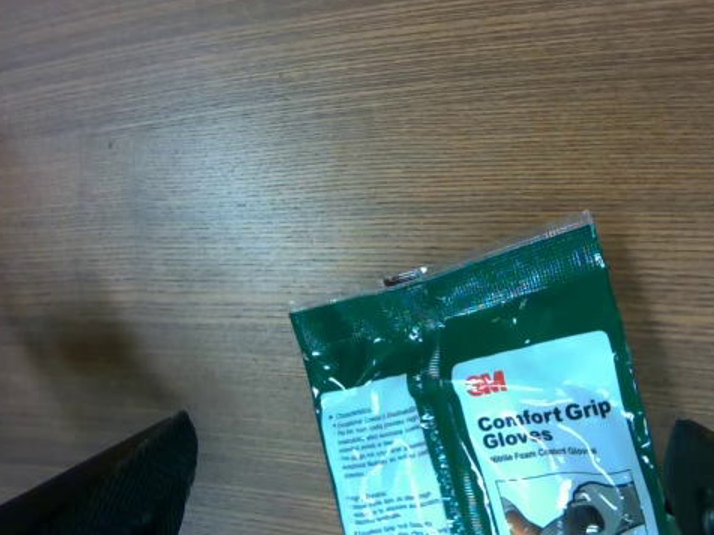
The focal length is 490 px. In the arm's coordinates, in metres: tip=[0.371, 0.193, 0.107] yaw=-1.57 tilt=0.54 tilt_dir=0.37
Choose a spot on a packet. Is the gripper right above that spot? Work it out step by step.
Packet: at (483, 424)
Spot straight below the gripper: (483, 372)
Gap right in the image ≈ 0.000 m
Gap up in the image ≈ -0.020 m
Image right, in the arm's axes = (cos(yaw), sin(yaw)) = (cos(-1.57), sin(-1.57)) = (0.001, -1.000)
Image up, in the arm's axes = (-sin(yaw), cos(yaw)) = (1.000, 0.001)
Move = gap right · image right + gap up · image up = 0.000 · (0.001, -1.000) + (-0.020) · (1.000, 0.001) = (-0.020, 0.000) m
New position = tip + move = (0.371, 0.193) + (-0.020, 0.000) = (0.351, 0.193) m
Distance to move = √((-0.020)² + 0.000²) = 0.02000 m
Lined up (within 0.02 m)? 0.02000 ≥ 0.02, so no
